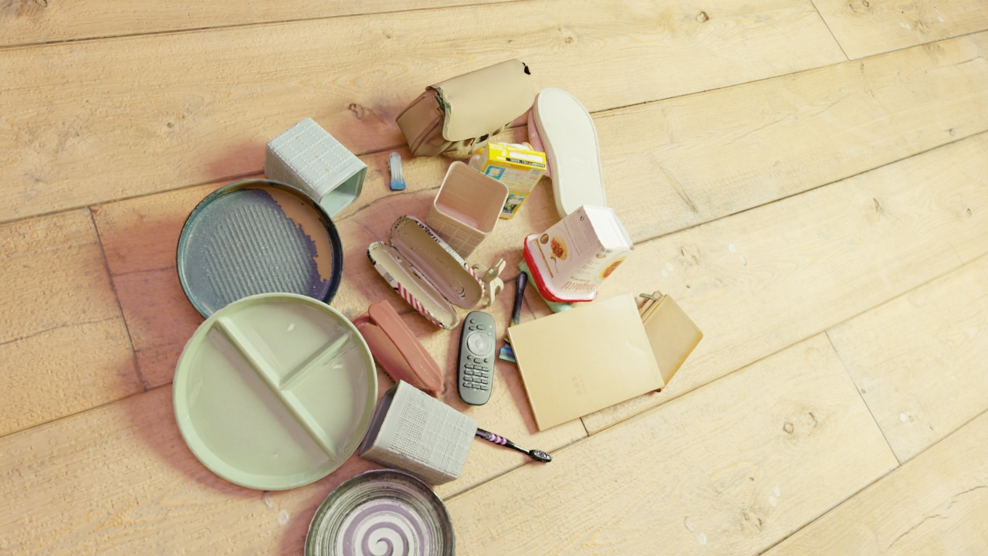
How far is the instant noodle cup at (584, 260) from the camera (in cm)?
102.1
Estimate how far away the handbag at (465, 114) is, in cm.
105.7
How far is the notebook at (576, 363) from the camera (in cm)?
101.5
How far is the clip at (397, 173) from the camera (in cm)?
105.2
